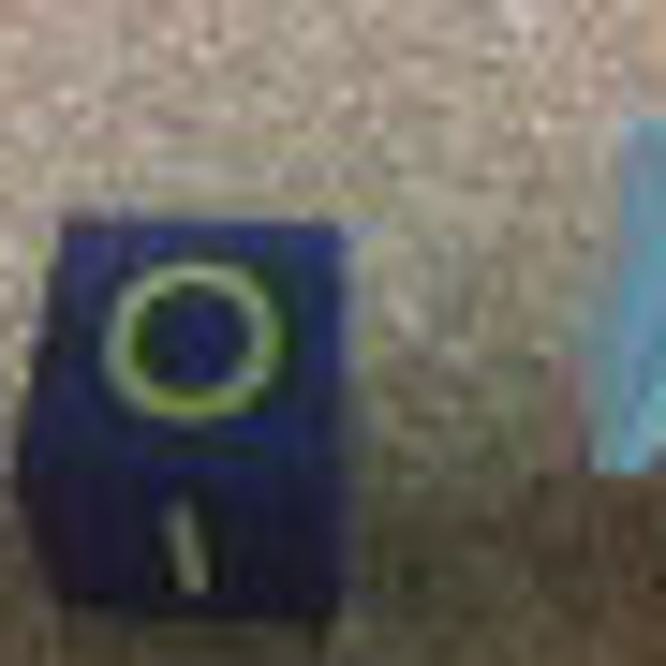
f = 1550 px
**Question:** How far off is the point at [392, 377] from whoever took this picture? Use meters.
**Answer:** Approximately 0.209 metres.

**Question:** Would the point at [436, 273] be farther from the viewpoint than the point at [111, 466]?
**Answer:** Yes.

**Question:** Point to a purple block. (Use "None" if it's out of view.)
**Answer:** [199, 407]

